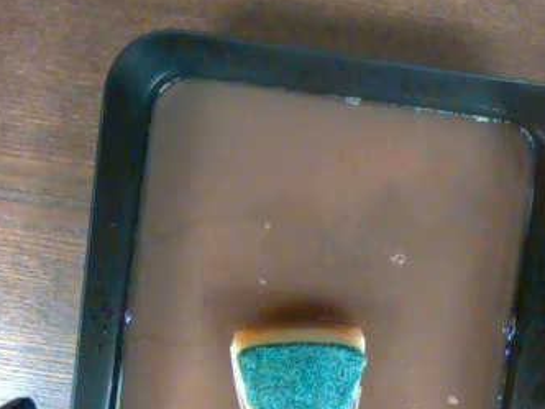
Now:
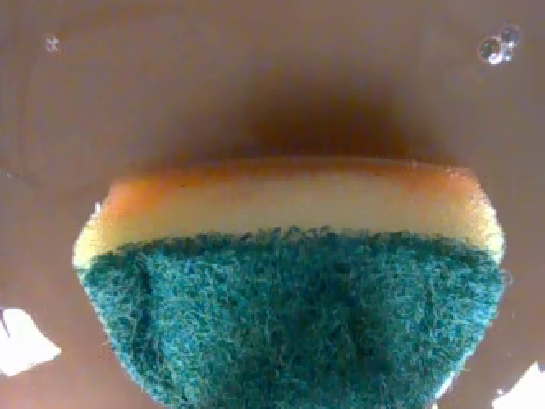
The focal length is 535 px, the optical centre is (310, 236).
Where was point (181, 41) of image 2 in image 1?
[266, 285]
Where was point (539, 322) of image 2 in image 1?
[396, 389]
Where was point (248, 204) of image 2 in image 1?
[290, 337]
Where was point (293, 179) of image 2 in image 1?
[303, 330]
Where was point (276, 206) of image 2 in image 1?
[299, 337]
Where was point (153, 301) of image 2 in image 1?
[260, 362]
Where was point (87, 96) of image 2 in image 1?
[232, 302]
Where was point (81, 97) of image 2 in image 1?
[230, 302]
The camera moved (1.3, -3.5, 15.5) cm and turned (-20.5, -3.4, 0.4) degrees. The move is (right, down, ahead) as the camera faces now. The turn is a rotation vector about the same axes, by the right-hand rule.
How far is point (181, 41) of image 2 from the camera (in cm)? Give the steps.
Match in image 1: (266, 285)
Lens distortion: small
Corrected for the turn = (266, 285) rotated by (20.5, 3.4, -0.4) degrees = (297, 90)
Parallax in x = 297 - 181 = 116 px
Pixels from centre = 297 - 310 = -13 px
Depth = (focal length * move right - pixels from centre * move ahead) / parallax = (535 * 1.3 - (-13) * 15.5) / 116 = (695.5 - (-201.5)) / 116 = 897 / 116 = 7.7 cm
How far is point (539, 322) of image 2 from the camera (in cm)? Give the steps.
Match in image 1: (396, 389)
Lens distortion: small
Corrected for the turn = (396, 389) rotated by (20.5, 3.4, -0.4) degrees = (426, 193)
Parallax in y = 193 - 322 = -129 px
Pixels from centre = 193 - 236 = -43 px
Depth = (focal length * move down - pixels from centre * move ahead) / parallax = (535 * (-3.5) - (-43) * 15.5) / (-129) = (-1872.5 - (-666.5)) / (-129) = -1206 / (-129) = 9.3 cm
